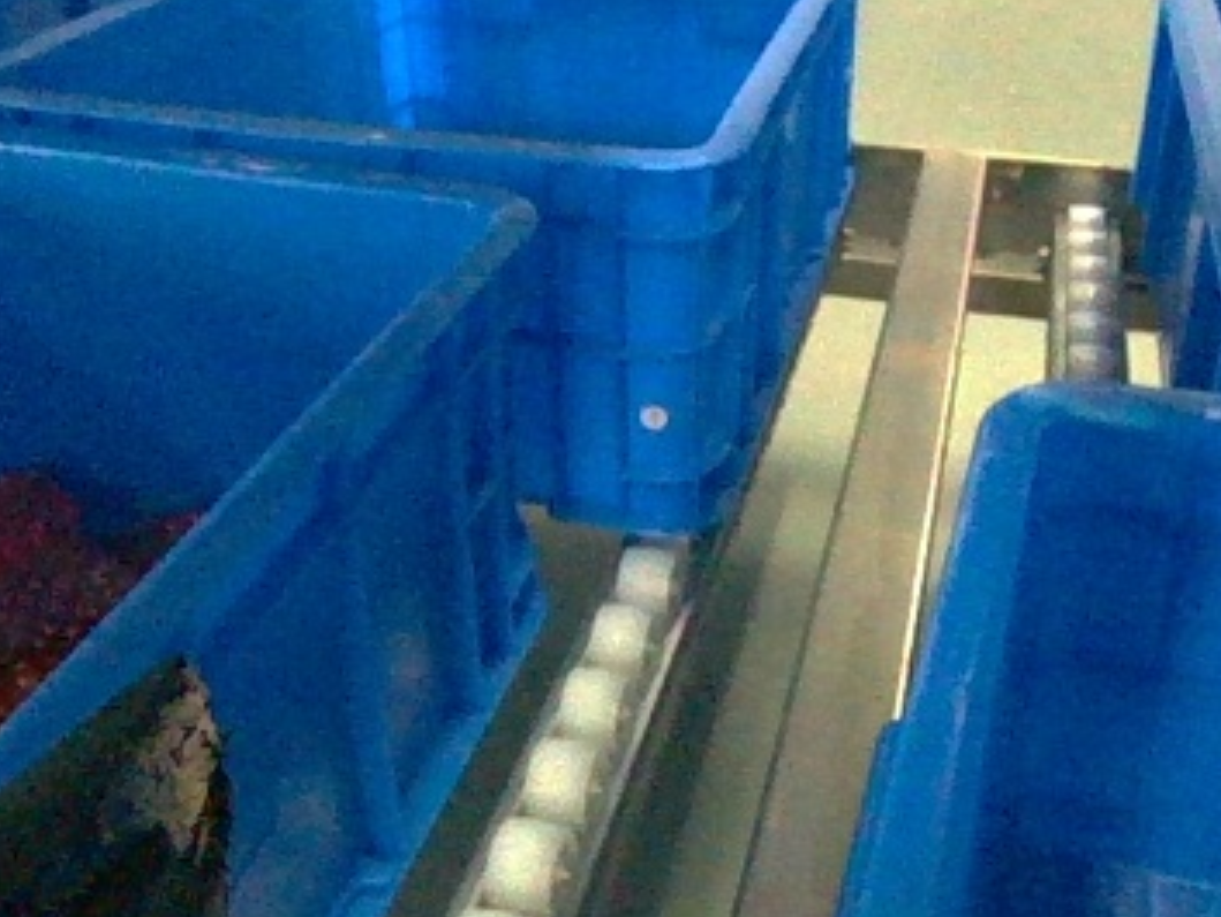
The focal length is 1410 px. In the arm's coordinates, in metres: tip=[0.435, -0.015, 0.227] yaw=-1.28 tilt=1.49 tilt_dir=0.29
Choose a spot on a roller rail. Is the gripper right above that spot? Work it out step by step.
Roller rail: at (530, 839)
Going straight down, the gripper lands: below the picture
Offset right in the picture ~ -0.065 m
Offset up in the picture ~ 0.218 m
Picture right, in the arm's axes = (cos(yaw), sin(yaw)) = (cos(-1.28), sin(-1.28)) = (0.287, -0.958)
Picture up, in the arm's axes = (-sin(yaw), cos(yaw)) = (0.958, 0.287)
Move = offset right * picture right + offset up * picture up = -0.065 * (0.287, -0.958) + 0.218 * (0.958, 0.287) = (0.190, 0.125) m
Goal = tip + move = (0.435, -0.015) + (0.190, 0.125) = (0.625, 0.110) m
Length of the move = sqrt(0.190**2 + 0.125**2) = 0.227 m
Lined up (within 0.02 m)? 0.227 >= 0.02, so no
